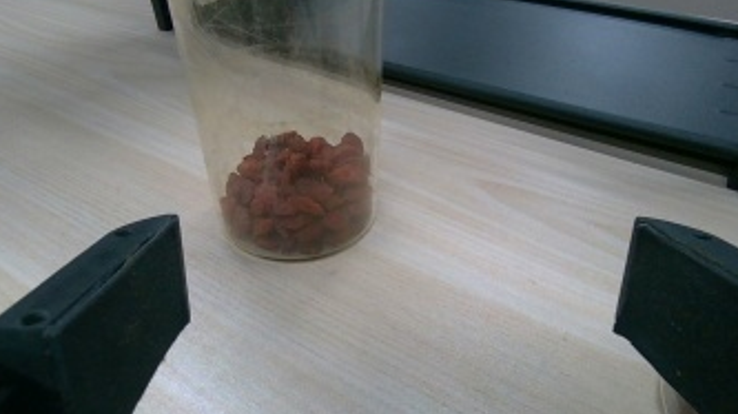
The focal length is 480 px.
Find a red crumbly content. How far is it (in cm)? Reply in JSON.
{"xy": [295, 204], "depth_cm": 16.5}
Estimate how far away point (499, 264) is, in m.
0.178
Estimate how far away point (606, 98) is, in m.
0.267
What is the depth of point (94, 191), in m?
0.213
